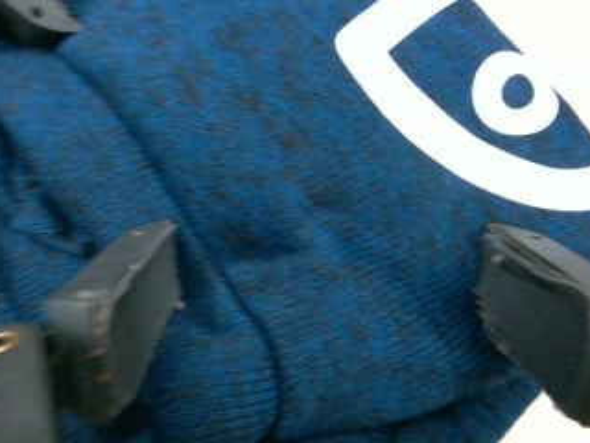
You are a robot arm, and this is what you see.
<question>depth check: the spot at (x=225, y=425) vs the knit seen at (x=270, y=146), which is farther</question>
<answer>knit seen at (x=270, y=146)</answer>
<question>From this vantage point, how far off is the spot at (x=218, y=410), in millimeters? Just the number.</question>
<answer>80</answer>
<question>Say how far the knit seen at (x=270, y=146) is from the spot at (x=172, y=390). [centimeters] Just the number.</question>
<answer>6.0</answer>
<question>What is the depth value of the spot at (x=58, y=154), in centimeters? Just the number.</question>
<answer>9.5</answer>
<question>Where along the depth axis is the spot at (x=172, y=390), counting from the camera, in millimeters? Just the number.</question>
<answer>81</answer>
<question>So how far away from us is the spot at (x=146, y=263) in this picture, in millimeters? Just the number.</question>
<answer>74</answer>
